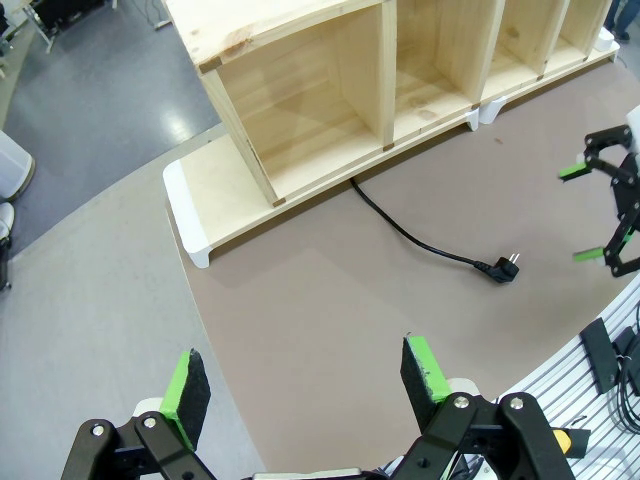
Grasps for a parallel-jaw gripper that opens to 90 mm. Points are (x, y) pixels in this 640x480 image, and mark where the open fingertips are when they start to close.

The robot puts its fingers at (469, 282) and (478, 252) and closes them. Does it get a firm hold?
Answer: Yes

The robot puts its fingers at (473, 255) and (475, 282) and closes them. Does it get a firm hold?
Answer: Yes

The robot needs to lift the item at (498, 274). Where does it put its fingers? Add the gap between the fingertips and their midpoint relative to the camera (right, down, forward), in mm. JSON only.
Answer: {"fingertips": [[469, 282], [485, 253]], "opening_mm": 55, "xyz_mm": [239, 34, 514]}

